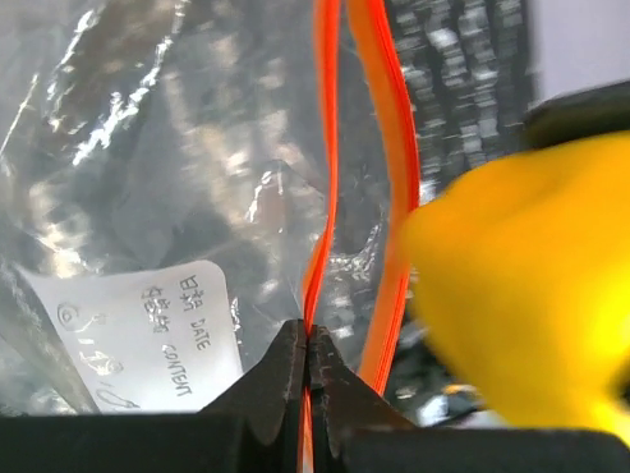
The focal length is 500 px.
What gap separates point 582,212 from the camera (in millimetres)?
107

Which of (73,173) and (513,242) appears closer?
(513,242)

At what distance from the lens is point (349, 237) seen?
447 millimetres

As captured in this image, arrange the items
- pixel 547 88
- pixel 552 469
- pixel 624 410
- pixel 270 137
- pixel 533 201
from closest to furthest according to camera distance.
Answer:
pixel 552 469 < pixel 624 410 < pixel 533 201 < pixel 270 137 < pixel 547 88

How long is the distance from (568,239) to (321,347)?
60 millimetres

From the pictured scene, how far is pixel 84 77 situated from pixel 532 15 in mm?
517

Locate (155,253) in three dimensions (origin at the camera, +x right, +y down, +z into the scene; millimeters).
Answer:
(-108, 12, 337)

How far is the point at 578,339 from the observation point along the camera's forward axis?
0.096 metres

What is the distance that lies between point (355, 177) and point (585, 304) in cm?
35.4

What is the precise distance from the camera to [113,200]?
12.49 inches

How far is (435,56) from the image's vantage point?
496mm

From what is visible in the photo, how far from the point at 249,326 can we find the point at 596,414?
31.3 cm

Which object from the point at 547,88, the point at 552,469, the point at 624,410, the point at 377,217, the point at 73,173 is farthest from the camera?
the point at 547,88

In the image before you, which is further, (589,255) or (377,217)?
(377,217)

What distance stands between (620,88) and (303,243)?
0.302 meters

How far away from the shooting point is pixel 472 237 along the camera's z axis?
122 mm

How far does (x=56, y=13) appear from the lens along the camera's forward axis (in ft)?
0.952

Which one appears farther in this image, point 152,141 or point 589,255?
point 152,141

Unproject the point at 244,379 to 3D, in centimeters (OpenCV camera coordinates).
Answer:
(-1.4, 2.8, 9.8)

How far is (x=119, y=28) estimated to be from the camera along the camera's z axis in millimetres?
312

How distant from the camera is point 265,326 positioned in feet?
1.307

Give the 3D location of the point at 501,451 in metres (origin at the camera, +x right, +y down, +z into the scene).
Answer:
(0.013, 0.015, 0.033)

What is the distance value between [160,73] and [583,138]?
272 mm
